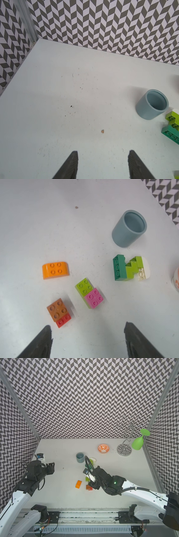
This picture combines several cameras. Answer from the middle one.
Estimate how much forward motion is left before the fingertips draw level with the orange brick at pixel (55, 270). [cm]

16.2

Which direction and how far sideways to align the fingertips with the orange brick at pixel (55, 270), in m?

0.066 left

